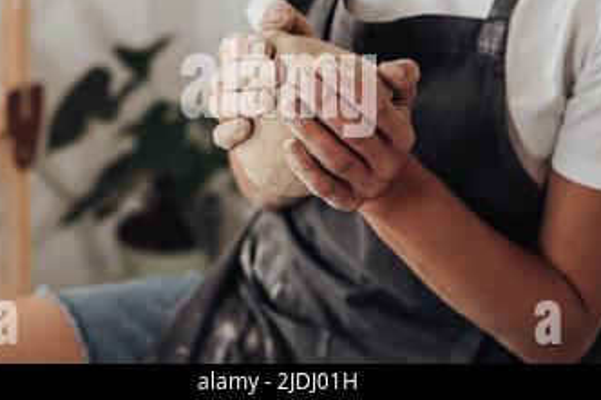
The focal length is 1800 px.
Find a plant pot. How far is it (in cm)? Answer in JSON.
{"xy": [156, 248], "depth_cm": 290.2}
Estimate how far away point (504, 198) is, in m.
1.730
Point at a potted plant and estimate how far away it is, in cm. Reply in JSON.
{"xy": [145, 169], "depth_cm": 283.4}
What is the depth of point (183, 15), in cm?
277.6
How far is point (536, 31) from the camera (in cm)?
166.0
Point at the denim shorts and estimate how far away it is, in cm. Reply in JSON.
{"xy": [124, 315], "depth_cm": 192.2}
